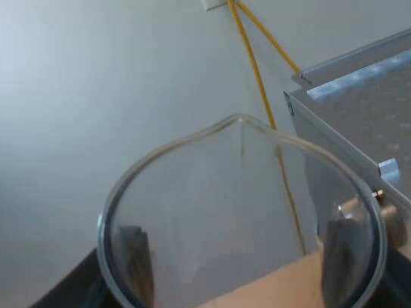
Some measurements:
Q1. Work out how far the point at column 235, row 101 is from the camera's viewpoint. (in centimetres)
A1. 109.2 cm

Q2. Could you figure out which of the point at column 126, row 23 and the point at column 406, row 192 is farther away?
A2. the point at column 126, row 23

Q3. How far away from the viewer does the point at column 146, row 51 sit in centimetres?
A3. 102.7 cm

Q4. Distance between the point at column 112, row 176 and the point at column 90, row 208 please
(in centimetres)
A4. 9.8 cm

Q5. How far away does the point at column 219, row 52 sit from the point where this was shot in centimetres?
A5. 105.3 cm

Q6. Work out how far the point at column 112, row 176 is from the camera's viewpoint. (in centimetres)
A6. 110.8 cm

